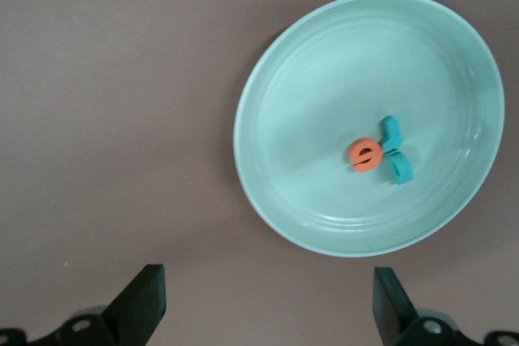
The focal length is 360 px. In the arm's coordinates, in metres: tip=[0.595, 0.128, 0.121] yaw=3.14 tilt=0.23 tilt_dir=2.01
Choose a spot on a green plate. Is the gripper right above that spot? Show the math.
Green plate: pixel (276, 107)
Going straight down, the gripper lands at: (265, 181)
Error right in the picture ~ 0.009 m
Error up in the picture ~ 0.052 m
Picture right, in the arm's axes = (cos(yaw), sin(yaw)) = (cos(3.14), sin(3.14)) = (-1.000, 0.002)
Picture up, in the arm's axes = (-sin(yaw), cos(yaw)) = (-0.002, -1.000)
Move = error right * picture right + error up * picture up = 0.009 * (-1.000, 0.002) + 0.052 * (-0.002, -1.000) = (-0.009, -0.052) m
New position = tip + move = (0.595, 0.128) + (-0.009, -0.052) = (0.586, 0.076) m
Length of the move = sqrt((-0.009)**2 + (-0.052)**2) = 0.053 m
Lined up (within 0.02 m)? 0.053 >= 0.02, so no
